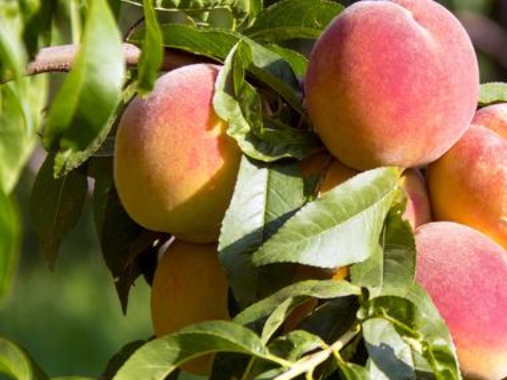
Q: Please report the distance between the lens and the peach located at (x=176, y=156). Tell me briefly.
A: 82 cm or so.
Q: Measure the straight-line distance from the peach located at (x=176, y=156) to the green leaf located at (x=90, y=76). Answer in a sentence.
A: I'd say 12 cm.
Q: Quick one: depth of the green leaf located at (x=90, y=76)? Tell me briefly.
A: Depth: 70 cm.
Q: distance from camera to the brown branch located at (x=130, y=58)? Tell me briefly.
A: Somewhere near 84 cm.
Q: Find the depth of the surface at (x=346, y=82). Answer in a sentence.
A: The camera is 83 cm from the surface at (x=346, y=82).
